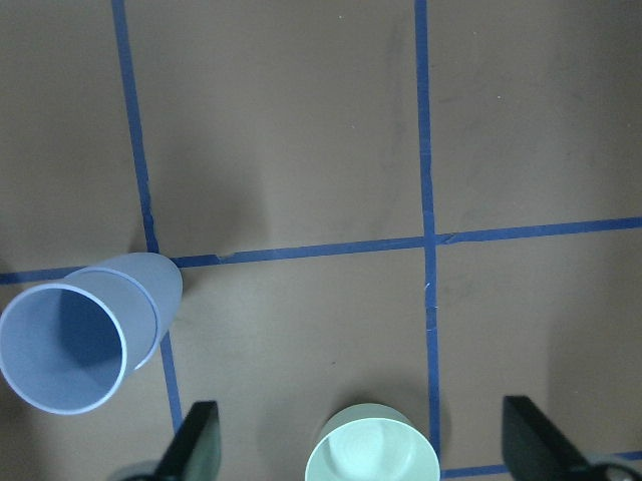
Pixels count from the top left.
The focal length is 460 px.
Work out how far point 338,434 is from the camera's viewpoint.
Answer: I'd say 44.6 cm.
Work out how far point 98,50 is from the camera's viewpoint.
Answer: I'd say 37.6 cm.
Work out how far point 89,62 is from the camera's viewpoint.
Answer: I'd say 37.7 cm.
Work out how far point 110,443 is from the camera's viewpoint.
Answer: I'd say 44.5 cm.
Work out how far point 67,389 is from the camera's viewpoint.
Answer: I'd say 29.6 cm.
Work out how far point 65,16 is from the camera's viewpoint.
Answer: I'd say 37.0 cm.
